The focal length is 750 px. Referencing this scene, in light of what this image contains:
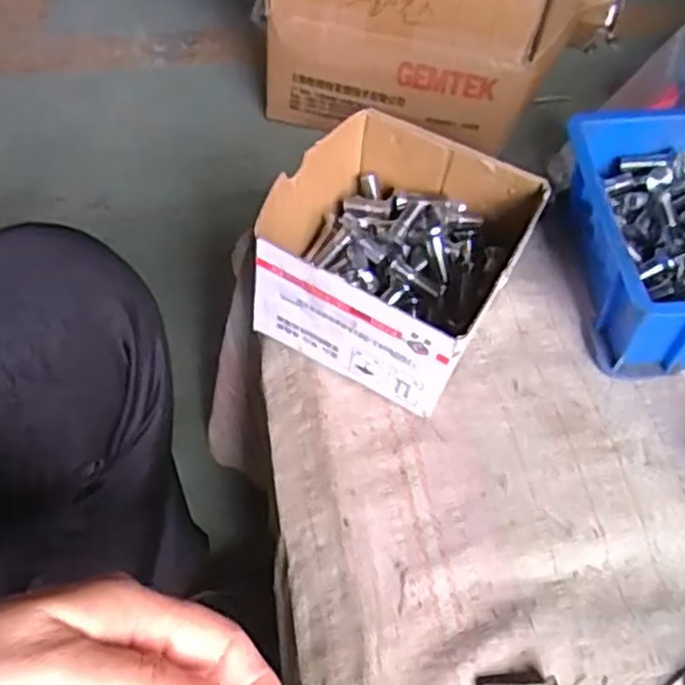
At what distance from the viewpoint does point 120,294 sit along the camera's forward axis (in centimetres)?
37.4

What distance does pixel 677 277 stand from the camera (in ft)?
1.625

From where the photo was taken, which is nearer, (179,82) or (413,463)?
(413,463)

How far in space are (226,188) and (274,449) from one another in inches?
26.04

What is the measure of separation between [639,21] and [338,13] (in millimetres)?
611

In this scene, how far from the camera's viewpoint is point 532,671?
0.377 metres

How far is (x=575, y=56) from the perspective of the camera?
133.2 cm

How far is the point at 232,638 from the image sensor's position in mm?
246

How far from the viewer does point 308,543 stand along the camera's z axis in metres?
0.410

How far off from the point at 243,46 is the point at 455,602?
1108 millimetres

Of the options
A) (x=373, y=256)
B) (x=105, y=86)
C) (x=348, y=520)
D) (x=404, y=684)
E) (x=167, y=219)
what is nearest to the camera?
(x=404, y=684)

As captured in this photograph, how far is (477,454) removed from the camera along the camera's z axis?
0.453 m

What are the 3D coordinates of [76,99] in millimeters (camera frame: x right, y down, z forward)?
(-409, -373, 1137)

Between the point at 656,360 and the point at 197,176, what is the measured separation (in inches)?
28.87

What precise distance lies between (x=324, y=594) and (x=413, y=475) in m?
0.087

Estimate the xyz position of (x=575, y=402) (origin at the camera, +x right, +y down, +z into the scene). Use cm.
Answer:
(14.4, 3.7, 47.2)

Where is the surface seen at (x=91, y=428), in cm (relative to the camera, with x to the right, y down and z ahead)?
(-12.7, 4.4, 36.8)

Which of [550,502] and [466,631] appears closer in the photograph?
[466,631]

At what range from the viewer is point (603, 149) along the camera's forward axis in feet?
1.773

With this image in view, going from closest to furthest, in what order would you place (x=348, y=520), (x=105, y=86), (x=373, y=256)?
(x=348, y=520)
(x=373, y=256)
(x=105, y=86)

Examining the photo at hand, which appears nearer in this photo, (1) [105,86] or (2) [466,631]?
(2) [466,631]

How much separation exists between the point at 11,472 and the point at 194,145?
817 mm

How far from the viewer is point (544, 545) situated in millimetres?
414
